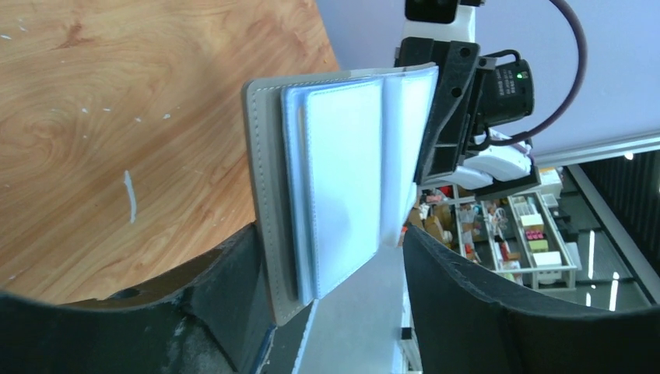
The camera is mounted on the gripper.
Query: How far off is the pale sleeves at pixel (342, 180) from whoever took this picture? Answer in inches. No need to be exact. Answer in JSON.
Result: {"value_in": 6}
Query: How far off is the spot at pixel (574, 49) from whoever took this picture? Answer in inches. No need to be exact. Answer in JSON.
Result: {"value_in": 25}
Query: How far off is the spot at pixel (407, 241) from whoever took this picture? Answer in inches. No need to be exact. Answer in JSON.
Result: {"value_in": 5}
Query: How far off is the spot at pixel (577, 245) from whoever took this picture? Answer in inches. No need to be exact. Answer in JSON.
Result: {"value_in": 172}
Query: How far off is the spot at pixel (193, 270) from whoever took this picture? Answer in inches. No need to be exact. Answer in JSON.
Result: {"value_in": 4}
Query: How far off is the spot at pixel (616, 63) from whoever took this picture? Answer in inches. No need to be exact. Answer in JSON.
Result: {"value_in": 25}
